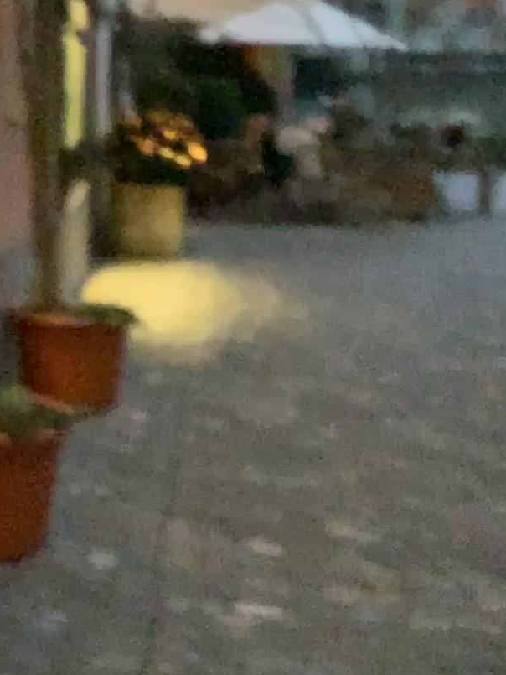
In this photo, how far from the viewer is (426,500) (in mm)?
4314

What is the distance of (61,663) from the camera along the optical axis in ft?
9.43

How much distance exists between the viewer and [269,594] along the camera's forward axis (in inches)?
134

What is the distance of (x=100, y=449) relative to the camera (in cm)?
462

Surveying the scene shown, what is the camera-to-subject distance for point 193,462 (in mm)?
4556

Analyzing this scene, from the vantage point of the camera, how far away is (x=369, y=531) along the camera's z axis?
3.96 meters
